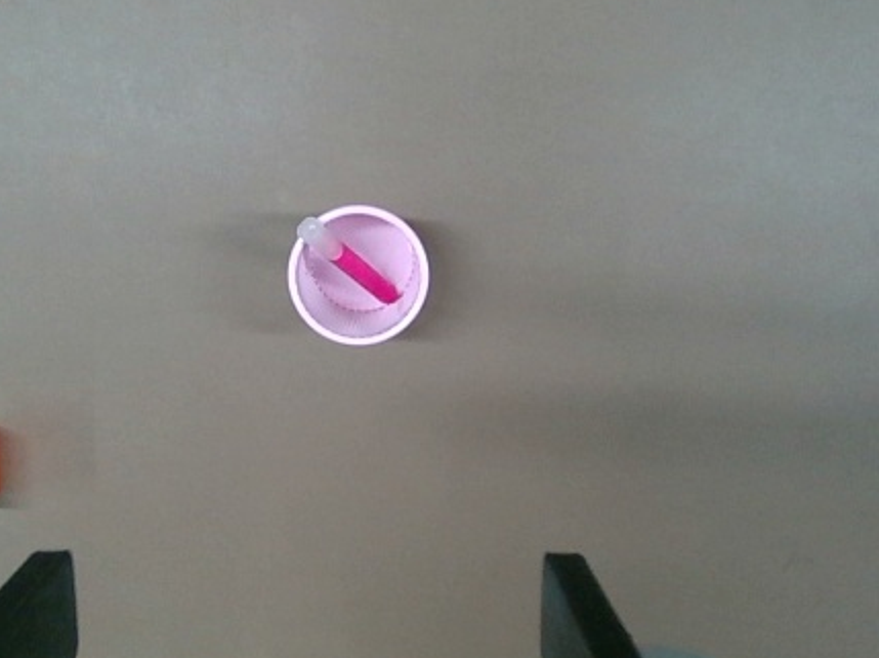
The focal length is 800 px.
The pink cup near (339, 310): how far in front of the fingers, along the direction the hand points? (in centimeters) 42.9 centimeters.
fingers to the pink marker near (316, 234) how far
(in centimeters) 34.8 centimeters.
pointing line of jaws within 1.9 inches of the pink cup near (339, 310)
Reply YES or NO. YES.
